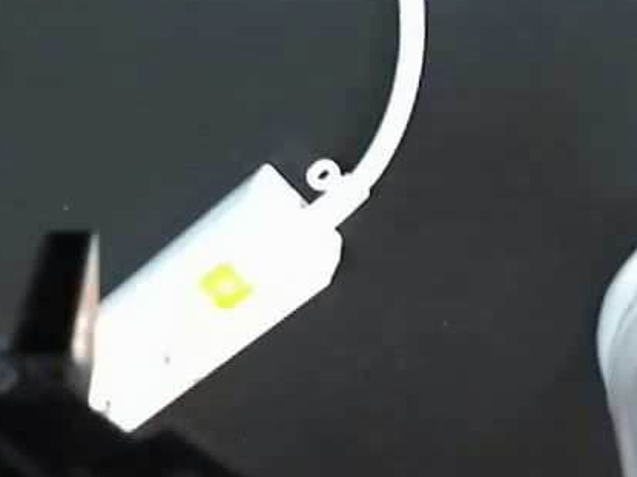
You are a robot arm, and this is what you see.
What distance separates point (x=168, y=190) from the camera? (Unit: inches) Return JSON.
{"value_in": 19.8}

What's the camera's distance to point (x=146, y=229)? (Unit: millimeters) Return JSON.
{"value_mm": 512}

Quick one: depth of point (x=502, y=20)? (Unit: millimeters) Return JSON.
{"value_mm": 445}

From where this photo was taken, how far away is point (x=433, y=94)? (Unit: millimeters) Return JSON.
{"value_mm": 462}

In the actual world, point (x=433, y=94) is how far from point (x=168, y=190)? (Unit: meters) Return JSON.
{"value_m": 0.126}

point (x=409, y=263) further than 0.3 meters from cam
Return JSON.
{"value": true}

